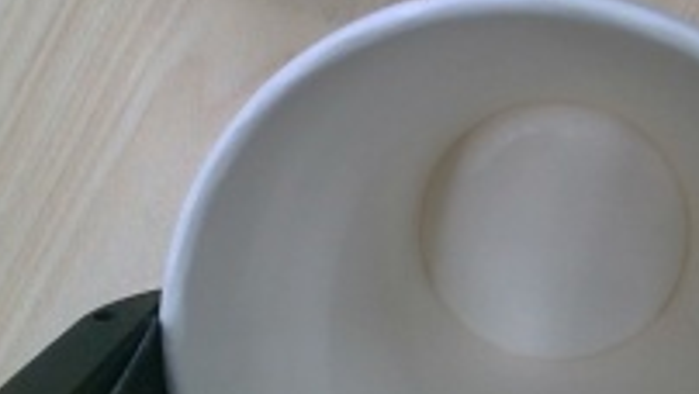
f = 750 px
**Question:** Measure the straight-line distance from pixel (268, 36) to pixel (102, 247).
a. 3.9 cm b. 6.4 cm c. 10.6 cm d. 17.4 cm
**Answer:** b.

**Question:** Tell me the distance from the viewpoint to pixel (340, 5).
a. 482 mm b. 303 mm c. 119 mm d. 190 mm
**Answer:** d.

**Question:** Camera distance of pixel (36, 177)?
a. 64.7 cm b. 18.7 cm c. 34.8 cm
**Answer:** b.

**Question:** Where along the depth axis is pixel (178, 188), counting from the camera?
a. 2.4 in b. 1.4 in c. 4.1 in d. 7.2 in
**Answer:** d.

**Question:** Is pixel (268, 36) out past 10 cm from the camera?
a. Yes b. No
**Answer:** a.

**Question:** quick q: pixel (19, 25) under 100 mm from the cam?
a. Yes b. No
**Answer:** b.

